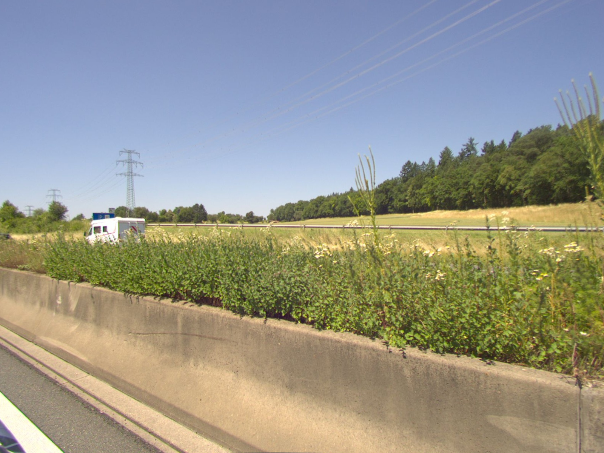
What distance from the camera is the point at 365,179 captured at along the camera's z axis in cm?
309

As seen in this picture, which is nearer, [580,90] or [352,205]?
[580,90]

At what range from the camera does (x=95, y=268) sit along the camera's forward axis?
14.3 ft

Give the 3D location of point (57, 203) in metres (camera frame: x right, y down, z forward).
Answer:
(-44.60, -4.09, 66.27)

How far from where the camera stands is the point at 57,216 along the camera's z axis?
65.7 m

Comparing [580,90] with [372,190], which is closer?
[580,90]

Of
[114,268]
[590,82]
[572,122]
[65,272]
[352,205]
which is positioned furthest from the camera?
[65,272]

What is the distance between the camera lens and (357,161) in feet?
9.96

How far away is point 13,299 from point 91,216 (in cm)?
4641

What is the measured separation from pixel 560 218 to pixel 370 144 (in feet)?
269

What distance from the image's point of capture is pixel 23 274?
584 centimetres

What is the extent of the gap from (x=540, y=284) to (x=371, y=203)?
135 cm

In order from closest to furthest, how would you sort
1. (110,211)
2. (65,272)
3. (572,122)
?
(572,122) < (65,272) < (110,211)

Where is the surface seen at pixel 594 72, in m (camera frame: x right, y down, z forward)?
(1.80, -0.93, 2.44)

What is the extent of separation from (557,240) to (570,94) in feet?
72.6

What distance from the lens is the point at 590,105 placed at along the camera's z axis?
2.62 metres

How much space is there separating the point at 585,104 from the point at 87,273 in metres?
5.09

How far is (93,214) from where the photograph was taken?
46.8 meters

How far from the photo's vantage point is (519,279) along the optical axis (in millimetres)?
2788

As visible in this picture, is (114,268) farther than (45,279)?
No

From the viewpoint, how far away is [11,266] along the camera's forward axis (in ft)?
21.3

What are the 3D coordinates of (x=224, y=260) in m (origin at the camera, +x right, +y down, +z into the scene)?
(-0.75, 0.32, 3.61)

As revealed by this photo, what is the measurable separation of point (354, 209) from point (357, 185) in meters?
0.66
